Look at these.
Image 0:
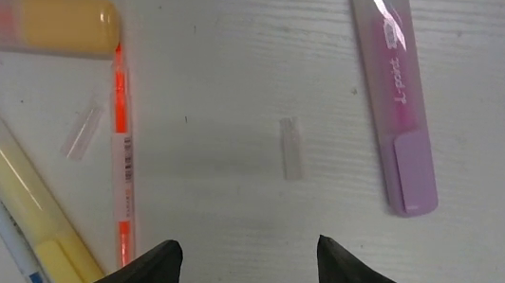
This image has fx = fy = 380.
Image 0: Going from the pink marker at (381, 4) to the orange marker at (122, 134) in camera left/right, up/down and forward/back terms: 12.6 centimeters to the left, 5.5 centimeters down and 2.6 centimeters forward.
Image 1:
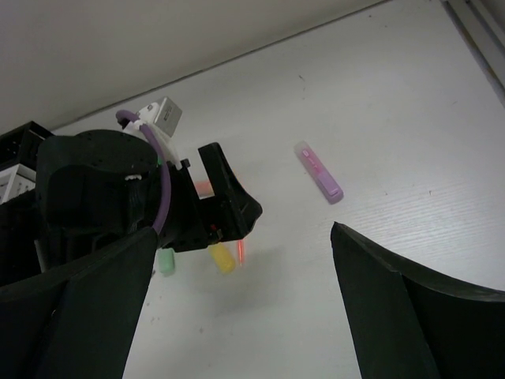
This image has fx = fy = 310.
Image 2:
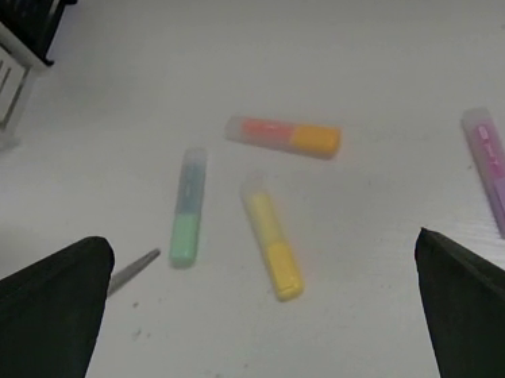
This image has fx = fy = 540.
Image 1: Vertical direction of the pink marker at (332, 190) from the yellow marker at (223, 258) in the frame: up
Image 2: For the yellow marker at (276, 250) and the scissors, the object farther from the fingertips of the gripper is the scissors.
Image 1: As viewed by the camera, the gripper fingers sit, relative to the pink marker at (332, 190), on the left.
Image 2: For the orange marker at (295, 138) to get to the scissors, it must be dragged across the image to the left.
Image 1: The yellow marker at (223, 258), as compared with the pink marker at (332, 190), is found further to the left in the image.
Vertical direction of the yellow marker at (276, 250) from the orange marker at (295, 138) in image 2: down
